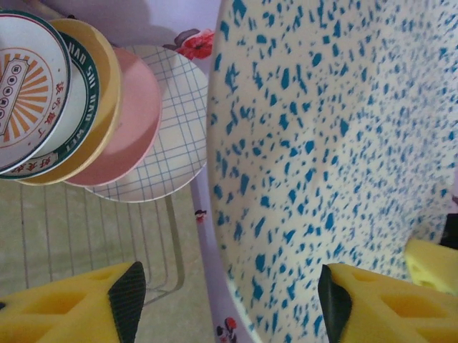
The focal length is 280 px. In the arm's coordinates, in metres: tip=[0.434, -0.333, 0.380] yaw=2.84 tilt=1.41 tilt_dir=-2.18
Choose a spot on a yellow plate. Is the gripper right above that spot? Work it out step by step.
Yellow plate: at (81, 31)
Going straight down, the gripper lands: left of the image
Offset right in the image ≈ -0.043 m, after correcting for the viewing angle (in raw pixels, the point is right of the landing spot)
Offset up in the image ≈ 0.287 m
Image right, in the arm's axes = (cos(yaw), sin(yaw)) = (cos(2.84), sin(2.84)) = (-0.955, 0.297)
Image up, in the arm's axes = (-sin(yaw), cos(yaw)) = (-0.297, -0.955)
Move = offset right × image right + offset up × image up = -0.043 × (-0.955, 0.297) + 0.287 × (-0.297, -0.955) = (-0.044, -0.287) m
New position = tip + move = (0.434, -0.333) + (-0.044, -0.287) = (0.390, -0.620) m
Length of the move = √((-0.044)² + (-0.287)²) = 0.290 m
Lined up (within 0.02 m)? 0.290 ≥ 0.02, so no
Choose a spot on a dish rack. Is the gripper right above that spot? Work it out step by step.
Dish rack: at (61, 232)
Going straight down, the gripper lands: left of the image
Offset right in the image ≈ 0.127 m
Offset up in the image ≈ 0.157 m
Image right, in the arm's axes = (cos(yaw), sin(yaw)) = (cos(2.84), sin(2.84)) = (-0.955, 0.297)
Image up, in the arm's axes = (-sin(yaw), cos(yaw)) = (-0.297, -0.955)
Move = offset right × image right + offset up × image up = 0.127 × (-0.955, 0.297) + 0.157 × (-0.297, -0.955) = (-0.168, -0.112) m
New position = tip + move = (0.434, -0.333) + (-0.168, -0.112) = (0.266, -0.445) m
Length of the move = √((-0.168)² + (-0.112)²) = 0.202 m
Lined up (within 0.02 m)? 0.202 ≥ 0.02, so no
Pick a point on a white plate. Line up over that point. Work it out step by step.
White plate: at (177, 156)
Going straight down, the gripper lands: left of the image
Offset right in the image ≈ 0.151 m
Offset up in the image ≈ 0.255 m
Image right, in the arm's axes = (cos(yaw), sin(yaw)) = (cos(2.84), sin(2.84)) = (-0.955, 0.297)
Image up, in the arm's axes = (-sin(yaw), cos(yaw)) = (-0.297, -0.955)
Move = offset right × image right + offset up × image up = 0.151 × (-0.955, 0.297) + 0.255 × (-0.297, -0.955) = (-0.220, -0.199) m
New position = tip + move = (0.434, -0.333) + (-0.220, -0.199) = (0.214, -0.532) m
Length of the move = √((-0.220)² + (-0.199)²) = 0.297 m
Lined up to begin with (within 0.02 m)? 0.297 ≥ 0.02, so no
